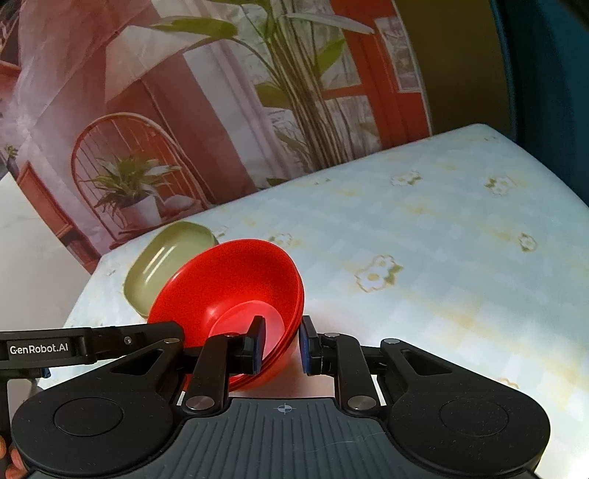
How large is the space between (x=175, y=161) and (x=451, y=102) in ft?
1.953

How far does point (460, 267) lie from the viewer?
0.214 metres

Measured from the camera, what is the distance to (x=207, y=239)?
1.195 feet

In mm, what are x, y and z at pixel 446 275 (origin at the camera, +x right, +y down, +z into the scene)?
(149, 15, 217)

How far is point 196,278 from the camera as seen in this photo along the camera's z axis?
203 mm

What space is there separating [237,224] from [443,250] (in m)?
0.309

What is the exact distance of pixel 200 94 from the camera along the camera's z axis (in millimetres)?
450

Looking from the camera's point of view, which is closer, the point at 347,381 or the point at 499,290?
the point at 347,381

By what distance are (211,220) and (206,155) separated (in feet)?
0.545

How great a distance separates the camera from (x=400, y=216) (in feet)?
0.974

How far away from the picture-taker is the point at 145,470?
0.034 m

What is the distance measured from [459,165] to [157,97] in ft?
1.847

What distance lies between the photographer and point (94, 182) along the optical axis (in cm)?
61.9

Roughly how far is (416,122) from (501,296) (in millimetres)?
388

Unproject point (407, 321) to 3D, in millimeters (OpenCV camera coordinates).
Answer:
(103, 52, 206)

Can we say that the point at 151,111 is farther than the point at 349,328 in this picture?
Yes

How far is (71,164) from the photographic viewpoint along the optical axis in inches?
22.67

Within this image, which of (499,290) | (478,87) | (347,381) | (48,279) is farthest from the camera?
(48,279)

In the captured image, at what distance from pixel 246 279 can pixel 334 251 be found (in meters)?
0.136

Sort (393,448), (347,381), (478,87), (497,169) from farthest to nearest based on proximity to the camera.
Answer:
(478,87) > (497,169) > (347,381) > (393,448)

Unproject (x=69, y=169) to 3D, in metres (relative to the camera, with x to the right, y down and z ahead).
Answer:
(-0.615, -0.257, 0.589)

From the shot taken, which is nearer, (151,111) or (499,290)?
(499,290)

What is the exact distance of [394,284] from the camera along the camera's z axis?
23.8 centimetres
